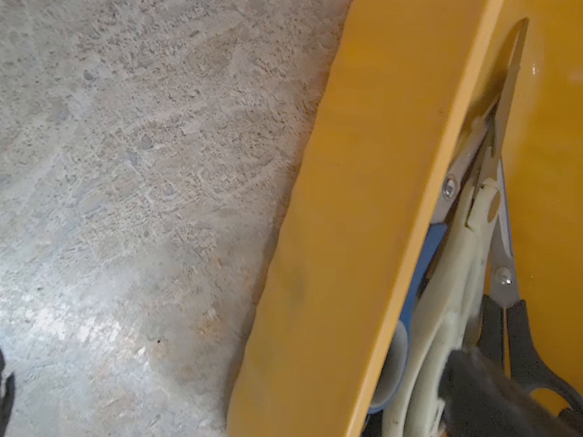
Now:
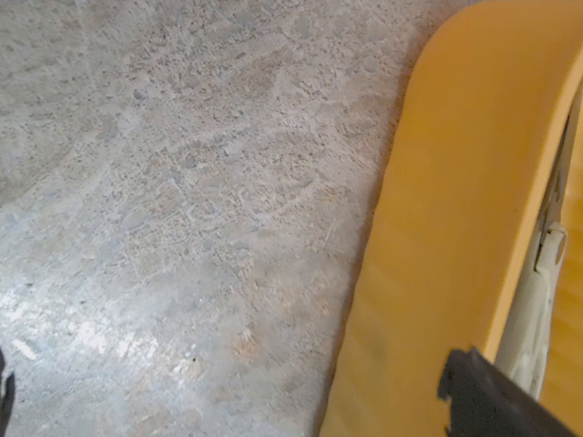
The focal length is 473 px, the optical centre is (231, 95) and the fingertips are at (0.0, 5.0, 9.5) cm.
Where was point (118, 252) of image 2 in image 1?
[75, 237]
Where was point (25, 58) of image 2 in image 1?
out of view
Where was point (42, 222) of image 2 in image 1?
out of view
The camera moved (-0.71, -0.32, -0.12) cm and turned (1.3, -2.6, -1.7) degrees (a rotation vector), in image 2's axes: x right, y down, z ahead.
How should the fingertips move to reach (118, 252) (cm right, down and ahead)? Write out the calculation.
Match in image 1: (75, 237)
Lens distortion: small
Corrected for the turn = (75, 237) rotated by (-1.3, 2.6, 1.7) degrees = (93, 242)
Shift in x = 93 - 118 = -25 px
Pixels from centre = 93 - 231 = -138 px
Depth = (focal length * move right - pixels from centre * move ahead) / shift = (473 * (-0.71) - (-138) * (-0.12)) / (-25) = (-335.83 - 16.56) / (-25) = -352.39 / (-25) = 14.1 cm
Right of the camera ~ -3.3 cm
Down from the camera ~ 4.4 cm
From the fingertips = (right, down, depth) - fingertips = (-3.3, 4.4, 14.1) - (0.0, 5.0, 9.5) = (-3.3, -0.6, 4.6) cm
Between the fingers? no
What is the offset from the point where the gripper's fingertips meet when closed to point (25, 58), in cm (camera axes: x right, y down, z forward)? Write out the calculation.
Match in image 1: out of view, so can't triangulate
Estimated depth ~ 12.2 cm
Right of the camera = (x - centre x) * depth / focal length = (25 - 231) * 12.2 / 473 = -5.3 cm
Down from the camera = (y - centre y) * depth / focal length = (58 - 95) * 12.2 / 473 = -1.0 cm
From the fingertips = (right, down, depth) - fingertips = (-5.3, -1.0, 12.2) - (0.0, 5.0, 9.5) = (-5.3, -6.0, 2.7) cm
Between the fingers? no
